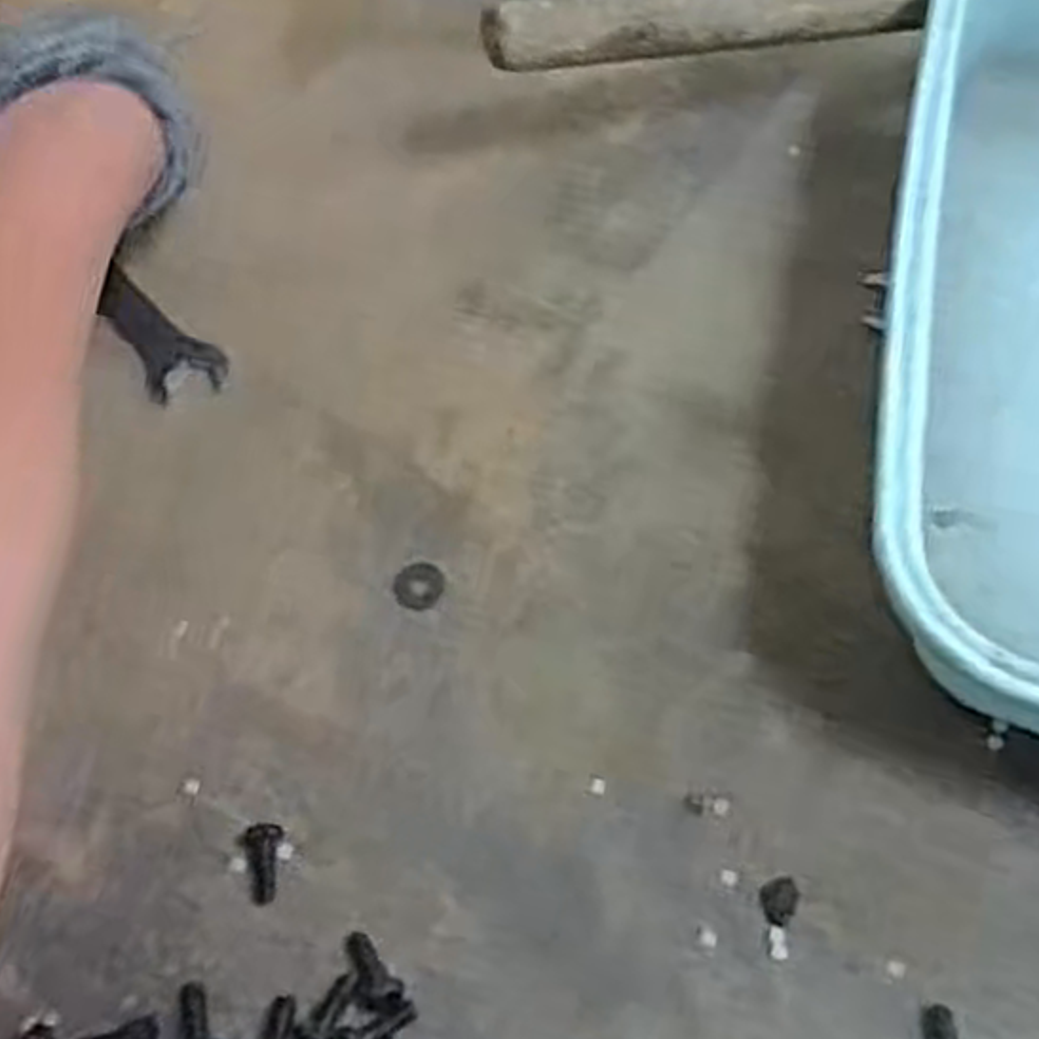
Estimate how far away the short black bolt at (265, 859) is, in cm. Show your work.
Opposite edges: (266, 822), (253, 905)
True size ≈ 2.3 cm
Apparent size = √((266 - 253)² + (905 - 822)²) = 84 px
Focal length ≈ 1430 px
Depth = focal length · true size / apparent size = 1430 · 2.3 / 84 = 39.2 cm
